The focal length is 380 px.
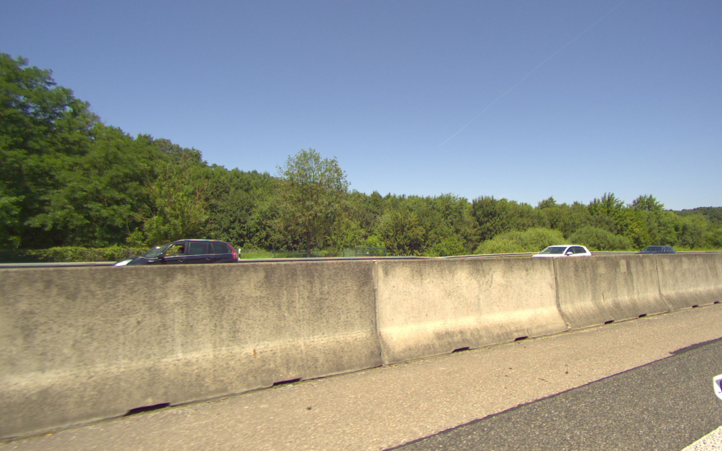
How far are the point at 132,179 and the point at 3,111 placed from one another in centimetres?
1536

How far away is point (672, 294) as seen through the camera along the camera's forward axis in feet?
26.9

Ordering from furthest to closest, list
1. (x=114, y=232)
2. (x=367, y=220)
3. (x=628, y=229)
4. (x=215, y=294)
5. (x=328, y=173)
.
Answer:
(x=628, y=229)
(x=367, y=220)
(x=114, y=232)
(x=328, y=173)
(x=215, y=294)

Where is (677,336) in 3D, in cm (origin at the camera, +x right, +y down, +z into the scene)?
(466, 156, 554)

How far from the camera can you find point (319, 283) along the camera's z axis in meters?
4.23

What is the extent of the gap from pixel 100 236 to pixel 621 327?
55.5 m

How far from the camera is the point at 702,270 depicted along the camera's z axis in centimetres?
929

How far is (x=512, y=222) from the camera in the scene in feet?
194

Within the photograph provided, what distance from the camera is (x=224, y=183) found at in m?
74.9

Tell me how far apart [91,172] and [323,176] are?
3002 centimetres

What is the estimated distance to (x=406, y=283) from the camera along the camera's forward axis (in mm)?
4743

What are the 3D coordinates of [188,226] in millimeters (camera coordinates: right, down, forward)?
(-13058, 44, 28776)

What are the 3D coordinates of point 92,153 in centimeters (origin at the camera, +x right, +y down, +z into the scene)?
(-3376, -868, 4803)

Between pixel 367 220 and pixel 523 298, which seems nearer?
pixel 523 298

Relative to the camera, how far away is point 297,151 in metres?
43.1

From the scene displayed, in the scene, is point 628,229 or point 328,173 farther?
point 628,229

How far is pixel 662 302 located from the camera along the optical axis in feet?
25.7

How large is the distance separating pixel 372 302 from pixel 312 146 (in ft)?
133

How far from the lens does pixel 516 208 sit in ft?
203

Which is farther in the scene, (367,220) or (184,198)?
(367,220)

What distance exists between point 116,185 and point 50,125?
11.2 m

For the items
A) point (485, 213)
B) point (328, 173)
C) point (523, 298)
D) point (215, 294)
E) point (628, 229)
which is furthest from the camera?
point (628, 229)

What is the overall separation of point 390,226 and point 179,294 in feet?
175
